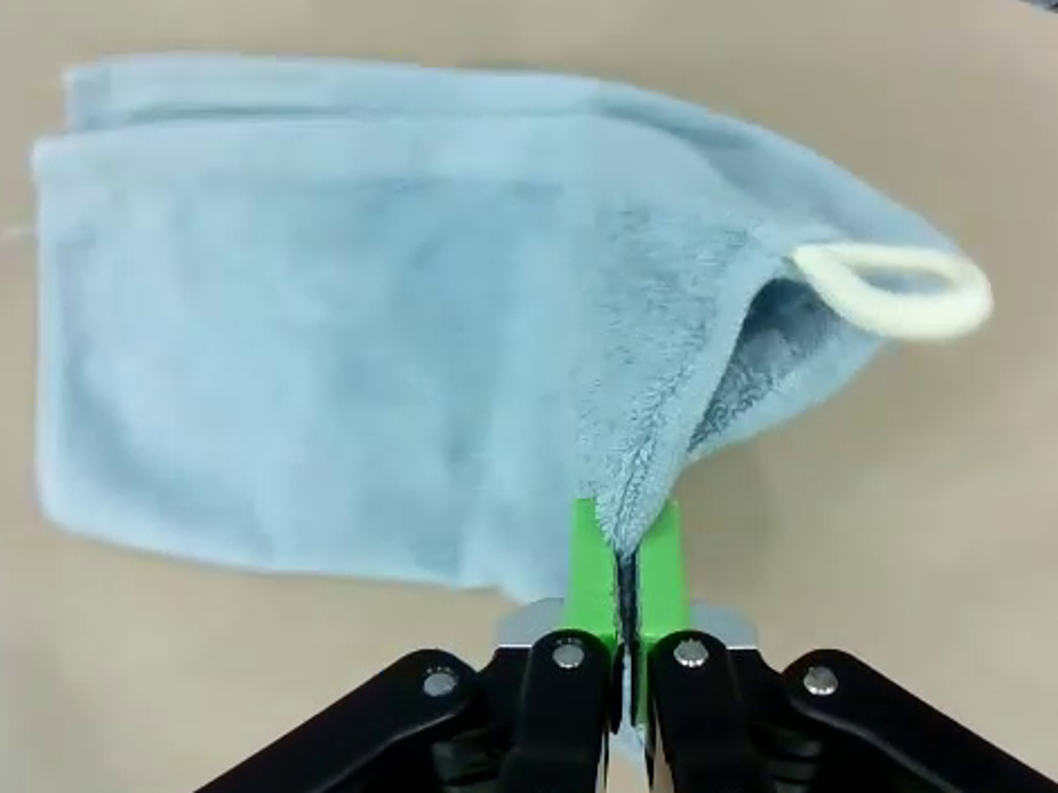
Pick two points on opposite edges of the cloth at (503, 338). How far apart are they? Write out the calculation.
Physical size ≈ 18.4 cm
Edge pixels: (486, 587), (521, 76)
Apparent size = √((521 − 486)² + (587 − 76)²) = 512 px
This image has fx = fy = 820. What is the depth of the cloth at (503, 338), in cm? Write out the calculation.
Depth = focal length × physical size / apparent size = 820 × 18.4 / 512 = 29.5 cm
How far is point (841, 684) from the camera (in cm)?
9.7
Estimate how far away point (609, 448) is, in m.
0.139
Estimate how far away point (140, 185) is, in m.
0.260
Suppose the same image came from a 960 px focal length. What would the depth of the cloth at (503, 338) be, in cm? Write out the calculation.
Depth = focal length × physical size / apparent size = 960 × 18.4 / 512 = 34.5 cm
